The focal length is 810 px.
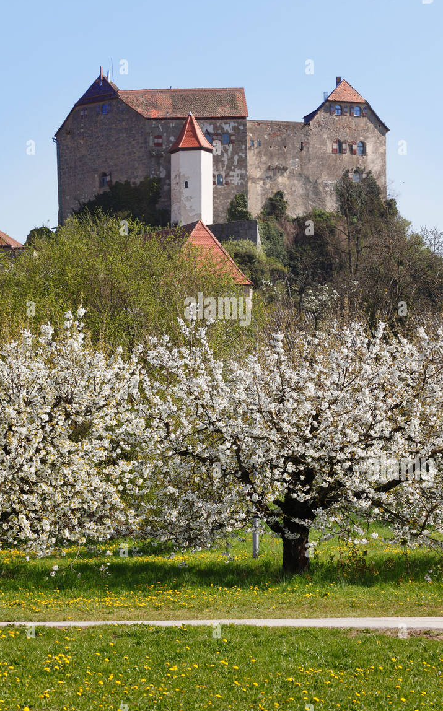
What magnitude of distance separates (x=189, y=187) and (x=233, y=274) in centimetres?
2576

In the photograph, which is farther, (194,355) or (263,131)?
(263,131)

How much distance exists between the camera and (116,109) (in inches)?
2923

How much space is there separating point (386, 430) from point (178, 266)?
59.7ft

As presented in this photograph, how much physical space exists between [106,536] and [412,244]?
3922 centimetres

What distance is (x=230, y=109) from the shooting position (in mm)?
73731

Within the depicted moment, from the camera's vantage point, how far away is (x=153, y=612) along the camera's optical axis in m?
13.9

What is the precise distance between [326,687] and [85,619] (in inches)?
201

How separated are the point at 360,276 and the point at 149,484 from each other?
35.7 m

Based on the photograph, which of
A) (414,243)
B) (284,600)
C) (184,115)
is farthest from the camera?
(184,115)

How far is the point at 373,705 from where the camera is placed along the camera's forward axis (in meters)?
9.06

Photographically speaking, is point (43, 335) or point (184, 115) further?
point (184, 115)

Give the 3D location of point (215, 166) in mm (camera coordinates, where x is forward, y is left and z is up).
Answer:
(72964, 558, 16987)

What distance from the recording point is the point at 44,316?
85.4 ft

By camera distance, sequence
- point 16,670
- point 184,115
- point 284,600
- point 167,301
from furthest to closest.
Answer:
point 184,115 > point 167,301 > point 284,600 > point 16,670

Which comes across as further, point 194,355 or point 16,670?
point 194,355

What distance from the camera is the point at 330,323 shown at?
97.9 feet

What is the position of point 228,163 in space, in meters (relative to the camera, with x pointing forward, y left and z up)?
(72.84, -0.61, 17.24)

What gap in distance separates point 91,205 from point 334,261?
2365 centimetres

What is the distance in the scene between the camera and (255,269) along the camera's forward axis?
59829mm

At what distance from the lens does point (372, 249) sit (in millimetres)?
53663

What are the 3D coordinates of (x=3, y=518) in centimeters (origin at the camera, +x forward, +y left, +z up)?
(1655, 442, -331)

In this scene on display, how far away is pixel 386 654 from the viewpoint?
35.5 feet
